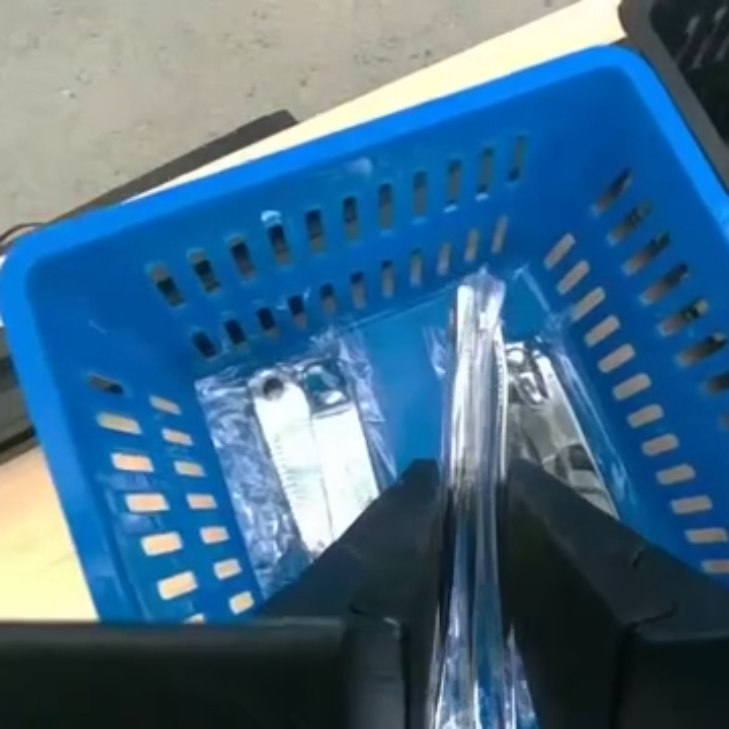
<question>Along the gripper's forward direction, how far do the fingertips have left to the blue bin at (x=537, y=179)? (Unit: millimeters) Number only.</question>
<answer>39</answer>
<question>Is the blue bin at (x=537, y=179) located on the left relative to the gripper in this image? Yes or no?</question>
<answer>No</answer>
